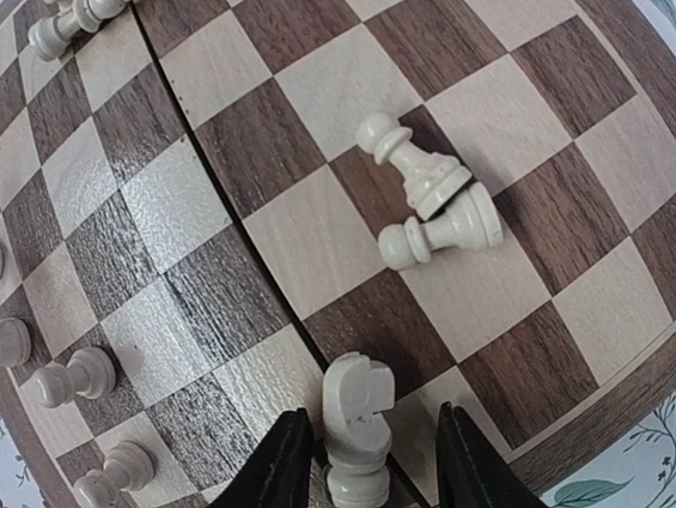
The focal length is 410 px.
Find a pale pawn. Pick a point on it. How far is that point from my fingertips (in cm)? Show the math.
Where the fingertips would meet: pixel (370, 426), depth ≈ 9.3 cm
Pale pawn: pixel (433, 177), depth ≈ 8.7 cm
Ahead = object depth − fingertip depth = 8.7 − 9.3 = -0.6 cm
Right of the fingertips ≈ 1.3 cm
Down from the fingertips ≈ -6.1 cm
Total distance = √(ahead² + right² + down²) = √((-0.6)² + 1.3² + (-6.1)²) = 6.3 cm
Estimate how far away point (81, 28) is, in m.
0.11
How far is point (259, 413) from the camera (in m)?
0.10
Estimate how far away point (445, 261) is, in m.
0.10
